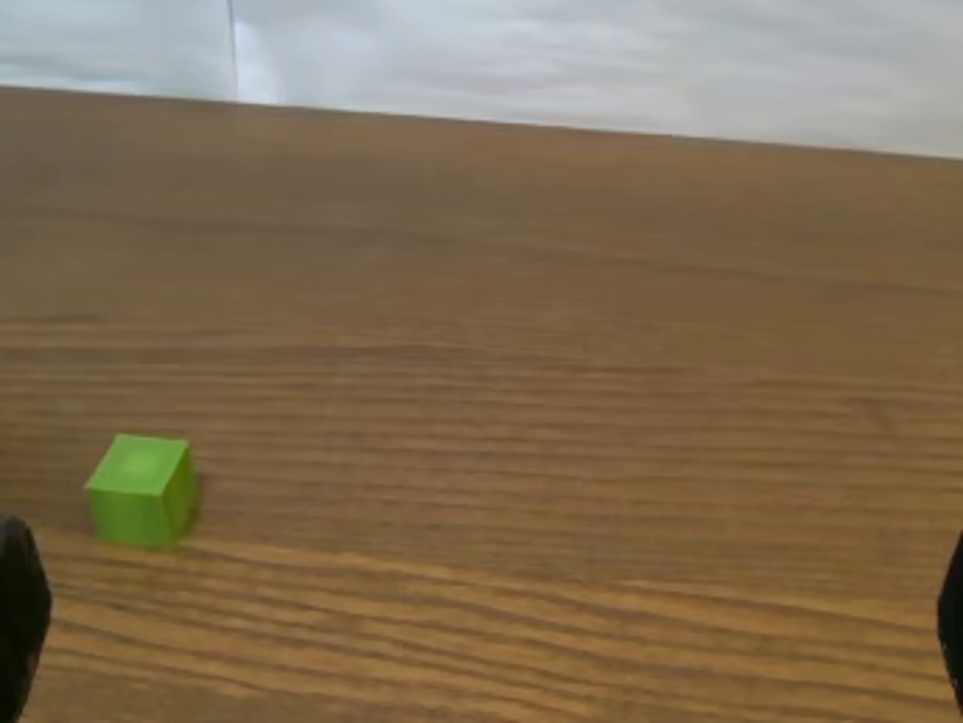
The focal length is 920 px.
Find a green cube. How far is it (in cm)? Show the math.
Location: (144, 489)
Edges: (142, 435), (142, 545)
Size in the image = 545 − 435 = 110 px
Actual size ≈ 3.7 cm
Depth = focal length × actual size / size in the image = 920 × 3.7 / 110 = 30.9 cm
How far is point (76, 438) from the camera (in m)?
0.36
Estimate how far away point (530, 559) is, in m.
0.32
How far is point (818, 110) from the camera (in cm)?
61.4
